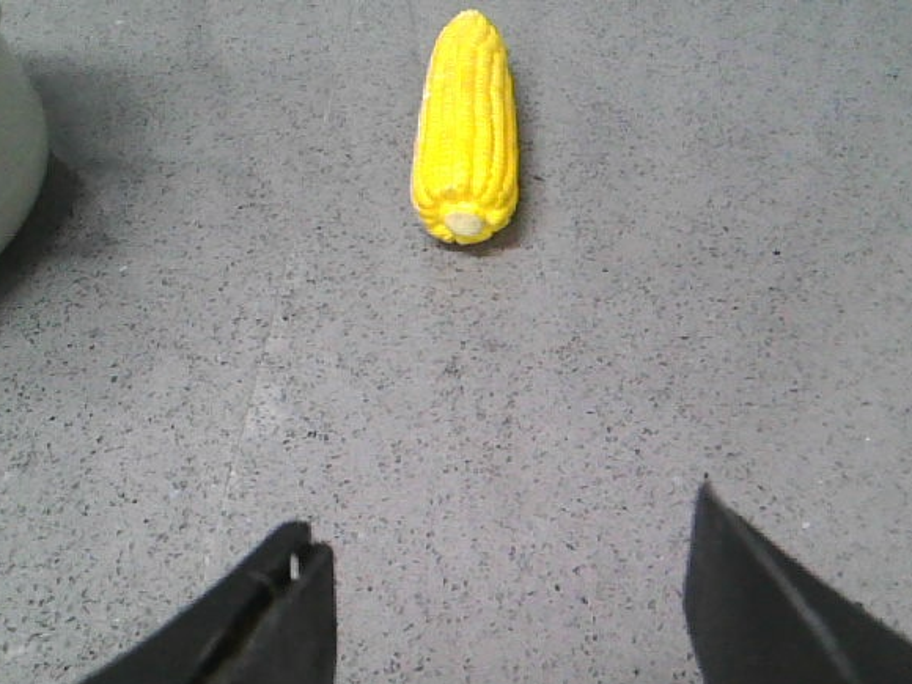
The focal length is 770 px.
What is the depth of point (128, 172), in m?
0.425
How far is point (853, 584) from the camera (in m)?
0.276
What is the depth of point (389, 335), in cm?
35.0
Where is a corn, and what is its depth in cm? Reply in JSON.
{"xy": [466, 189], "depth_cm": 35.2}
